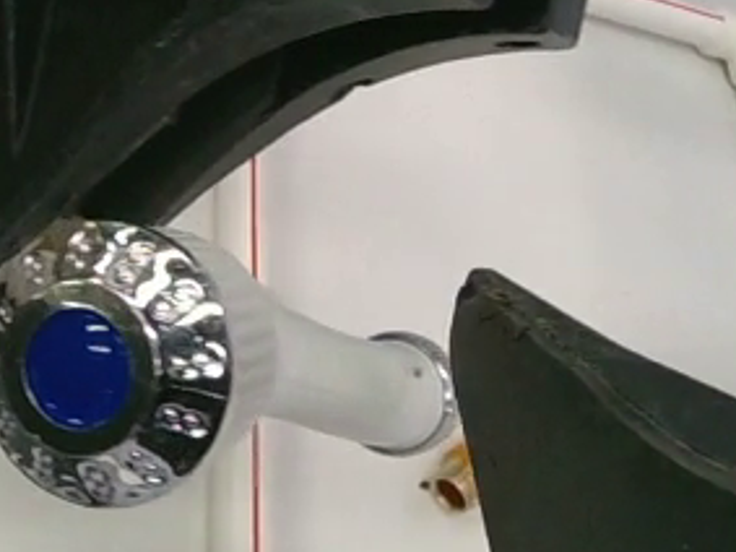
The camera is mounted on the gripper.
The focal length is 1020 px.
In the comparison between the knob near 100,368 and the spot at pixel 19,69, the closer to the camera is the knob near 100,368.
From the knob near 100,368 to the spot at pixel 472,300 it is 5.0 centimeters.
Of the spot at pixel 232,423 and the spot at pixel 690,438, the one nearer the lens is the spot at pixel 690,438.
Of the pair the spot at pixel 485,464 and the spot at pixel 35,97, the one farther out is the spot at pixel 35,97.
Relative to the camera, the spot at pixel 472,300 sits at a depth of 14.2 centimeters.
As the crow flies, the spot at pixel 654,212 to the spot at pixel 690,438 is 56.6 centimeters.
